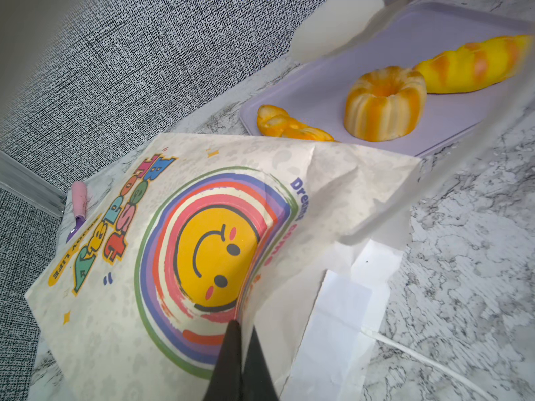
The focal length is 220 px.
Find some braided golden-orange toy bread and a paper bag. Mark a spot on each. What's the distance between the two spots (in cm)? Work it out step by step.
Braided golden-orange toy bread: pixel (464, 70), depth ≈ 27.2 cm
Paper bag: pixel (223, 212), depth ≈ 13.7 cm
Gap in the image plane ≈ 32.6 cm
Depth gap = 27.2 − 13.7 = 13.5 cm
Distance = √(gap in the image plane² + depth gap²) = √(32.6² + 13.5²) = 35.3 cm
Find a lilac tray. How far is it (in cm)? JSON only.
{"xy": [433, 28], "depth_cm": 36.8}
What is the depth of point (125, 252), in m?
0.157
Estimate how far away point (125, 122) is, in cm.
50.4
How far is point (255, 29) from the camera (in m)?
0.479
